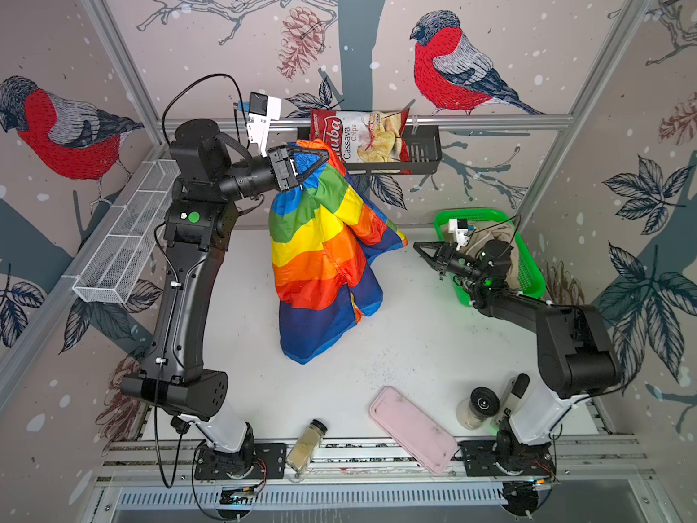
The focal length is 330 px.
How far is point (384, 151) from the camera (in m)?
0.91
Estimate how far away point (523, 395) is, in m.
0.80
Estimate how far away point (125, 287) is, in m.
0.69
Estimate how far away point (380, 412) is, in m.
0.79
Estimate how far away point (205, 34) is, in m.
0.82
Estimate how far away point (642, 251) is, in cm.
74.2
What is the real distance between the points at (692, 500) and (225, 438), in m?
0.92
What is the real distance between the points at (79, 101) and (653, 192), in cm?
127.0
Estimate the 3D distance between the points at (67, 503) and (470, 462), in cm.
84.7
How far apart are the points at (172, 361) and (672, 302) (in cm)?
93.8
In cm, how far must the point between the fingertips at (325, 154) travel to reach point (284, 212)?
14.6
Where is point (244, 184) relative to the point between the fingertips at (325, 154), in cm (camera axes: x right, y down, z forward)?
-12.0, 6.4, -5.6
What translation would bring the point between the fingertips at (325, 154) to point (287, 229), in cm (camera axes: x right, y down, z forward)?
-8.2, 12.0, 10.1
